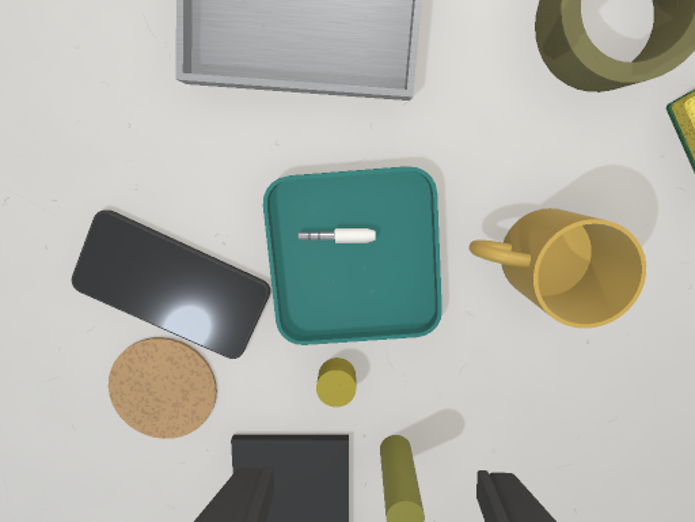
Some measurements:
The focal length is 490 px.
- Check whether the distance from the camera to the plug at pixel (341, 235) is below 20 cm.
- no
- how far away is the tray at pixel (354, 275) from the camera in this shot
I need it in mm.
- about 408 mm
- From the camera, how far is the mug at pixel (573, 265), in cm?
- about 40.3 cm
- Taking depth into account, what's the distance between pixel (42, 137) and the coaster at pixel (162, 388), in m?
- about 0.228 m
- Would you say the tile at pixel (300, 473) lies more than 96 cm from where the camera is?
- no
